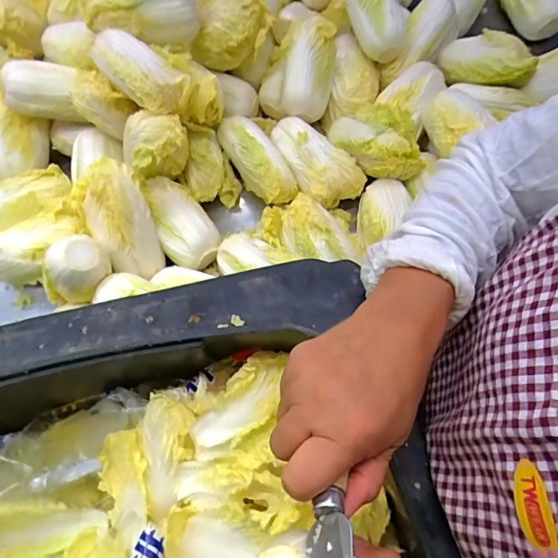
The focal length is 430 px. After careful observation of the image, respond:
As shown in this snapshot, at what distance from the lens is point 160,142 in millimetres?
489

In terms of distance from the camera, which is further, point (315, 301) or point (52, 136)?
point (52, 136)

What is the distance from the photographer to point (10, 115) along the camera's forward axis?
1.849 feet

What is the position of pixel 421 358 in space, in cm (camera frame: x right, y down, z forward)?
(8.6, 4.8, 25.8)

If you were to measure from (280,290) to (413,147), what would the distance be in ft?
0.855

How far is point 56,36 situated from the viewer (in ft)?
1.800

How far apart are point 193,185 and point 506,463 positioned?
0.456m

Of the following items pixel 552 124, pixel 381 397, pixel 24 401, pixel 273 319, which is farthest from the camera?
pixel 24 401

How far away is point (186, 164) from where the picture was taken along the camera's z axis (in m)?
0.551

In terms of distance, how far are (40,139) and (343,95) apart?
414mm

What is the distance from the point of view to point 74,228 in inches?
21.04

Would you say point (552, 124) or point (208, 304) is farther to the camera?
point (208, 304)

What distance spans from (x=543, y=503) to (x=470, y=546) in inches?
2.85

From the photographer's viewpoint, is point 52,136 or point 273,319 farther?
point 52,136

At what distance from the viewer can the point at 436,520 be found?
31.6 cm

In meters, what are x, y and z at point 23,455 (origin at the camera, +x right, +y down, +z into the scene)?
(-0.266, 0.183, 0.446)

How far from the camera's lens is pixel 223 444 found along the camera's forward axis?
40.1 cm

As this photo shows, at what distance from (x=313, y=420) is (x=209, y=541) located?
0.238 metres

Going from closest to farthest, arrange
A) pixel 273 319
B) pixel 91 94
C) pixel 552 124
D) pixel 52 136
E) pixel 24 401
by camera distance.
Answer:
1. pixel 552 124
2. pixel 273 319
3. pixel 24 401
4. pixel 91 94
5. pixel 52 136

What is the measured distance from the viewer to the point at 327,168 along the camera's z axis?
0.534 metres

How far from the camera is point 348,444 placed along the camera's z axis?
0.743 ft

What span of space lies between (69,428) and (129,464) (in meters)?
0.116

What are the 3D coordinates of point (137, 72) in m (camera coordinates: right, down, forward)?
(-0.156, -0.228, 0.473)
